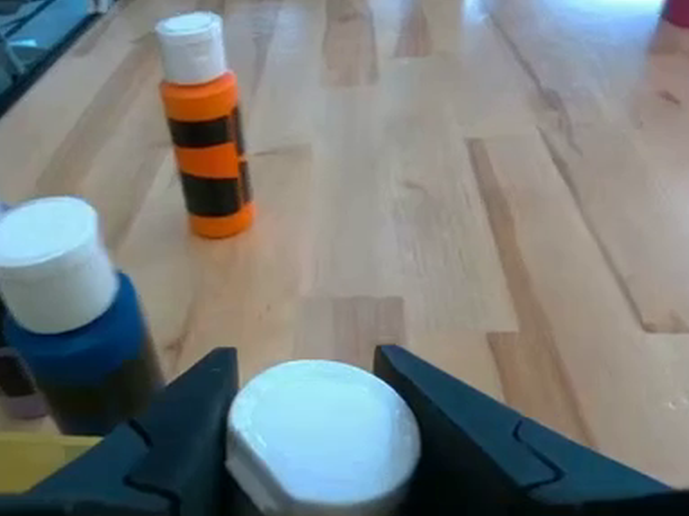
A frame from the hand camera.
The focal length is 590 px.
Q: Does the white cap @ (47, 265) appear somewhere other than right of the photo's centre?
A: yes
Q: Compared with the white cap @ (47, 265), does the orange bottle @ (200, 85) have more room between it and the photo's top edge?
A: no
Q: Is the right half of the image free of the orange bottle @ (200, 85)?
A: yes
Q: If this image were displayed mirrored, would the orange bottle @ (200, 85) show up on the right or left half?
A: right
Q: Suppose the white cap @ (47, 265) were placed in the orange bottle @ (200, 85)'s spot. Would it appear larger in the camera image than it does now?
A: no
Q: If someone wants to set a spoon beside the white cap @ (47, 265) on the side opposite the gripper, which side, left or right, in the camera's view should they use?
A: left
